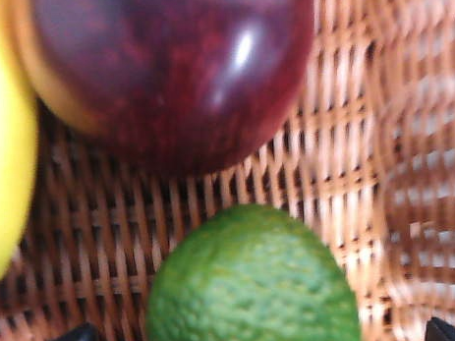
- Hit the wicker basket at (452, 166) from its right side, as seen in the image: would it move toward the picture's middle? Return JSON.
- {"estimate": "yes"}
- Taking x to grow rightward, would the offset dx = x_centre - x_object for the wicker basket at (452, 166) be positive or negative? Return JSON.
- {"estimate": "negative"}
